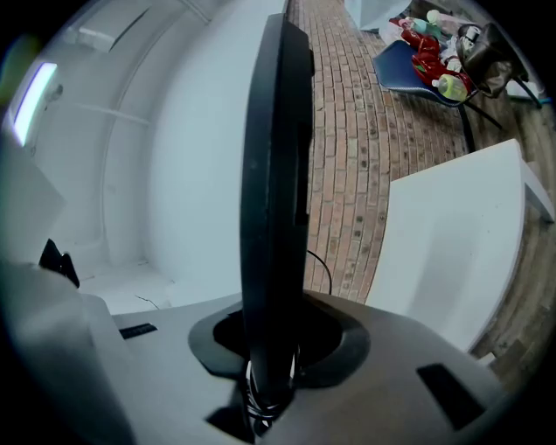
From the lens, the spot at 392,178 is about 584 millimeters away.
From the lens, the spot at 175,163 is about 917 millimeters away.
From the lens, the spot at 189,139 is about 840 millimeters away.
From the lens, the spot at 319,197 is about 739 millimeters away.
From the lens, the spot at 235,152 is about 712 millimeters away.
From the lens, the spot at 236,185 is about 731 millimeters away.
